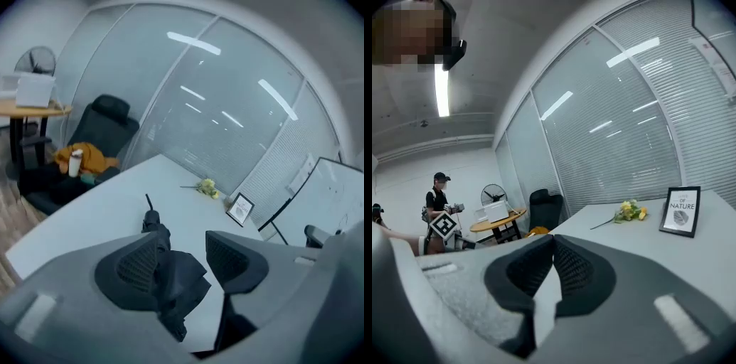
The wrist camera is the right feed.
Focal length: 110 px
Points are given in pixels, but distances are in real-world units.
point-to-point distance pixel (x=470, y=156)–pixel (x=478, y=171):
55 cm
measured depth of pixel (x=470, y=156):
260 cm
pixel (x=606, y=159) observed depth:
82 cm
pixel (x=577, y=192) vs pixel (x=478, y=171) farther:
pixel (x=478, y=171)
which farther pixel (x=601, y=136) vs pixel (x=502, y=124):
pixel (x=502, y=124)
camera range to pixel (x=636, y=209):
50 cm
